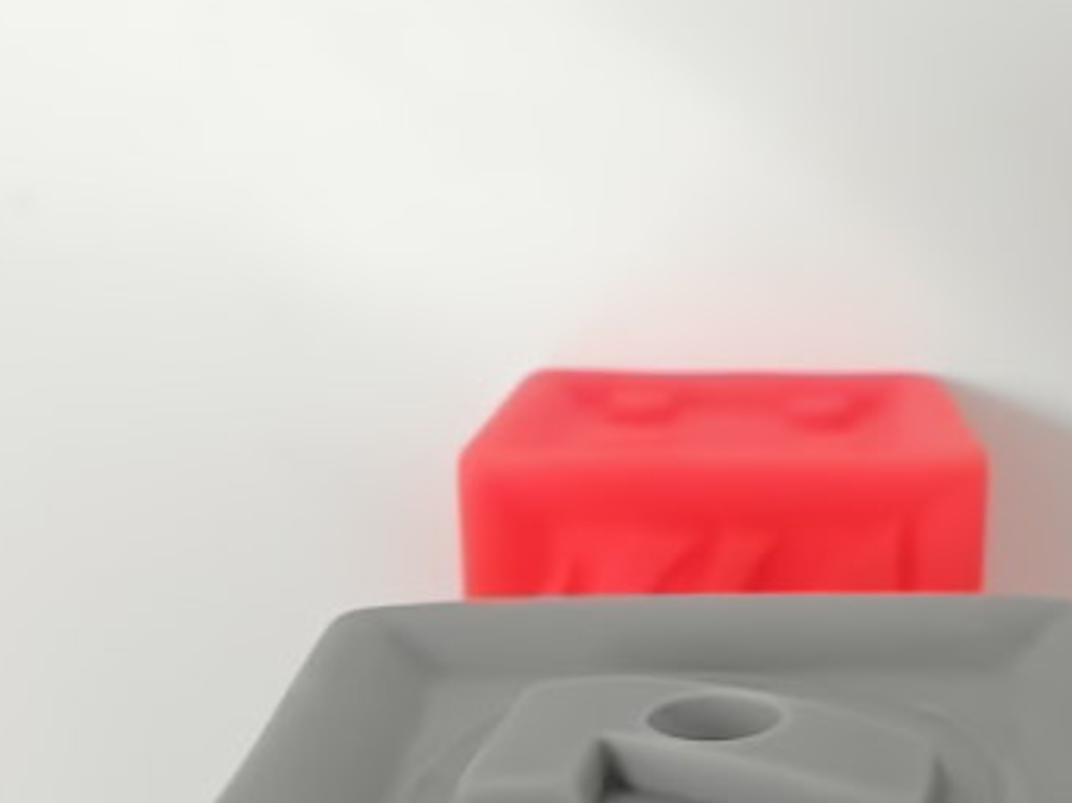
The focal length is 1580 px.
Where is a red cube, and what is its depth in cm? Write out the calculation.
Location: (607, 482)
Endpoints: (460, 484), (986, 484)
Apparent size = 986 - 460 = 526 px
Physical size ≈ 5.4 cm
Distance = focal length × physical size / apparent size = 1580 × 5.4 / 526 = 16.2 cm
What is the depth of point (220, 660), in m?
0.223
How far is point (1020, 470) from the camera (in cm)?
21.4
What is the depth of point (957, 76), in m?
0.200
